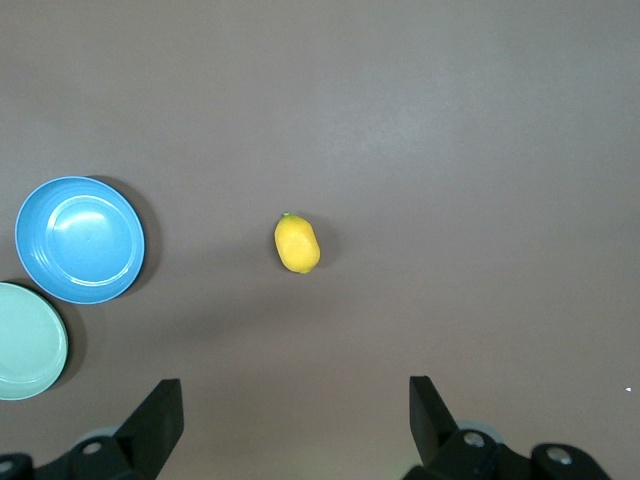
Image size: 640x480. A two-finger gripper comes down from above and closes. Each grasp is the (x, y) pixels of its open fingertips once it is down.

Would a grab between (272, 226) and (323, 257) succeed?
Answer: Yes

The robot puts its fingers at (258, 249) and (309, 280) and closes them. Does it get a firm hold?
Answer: No

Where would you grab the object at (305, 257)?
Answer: [[272, 250], [322, 233]]

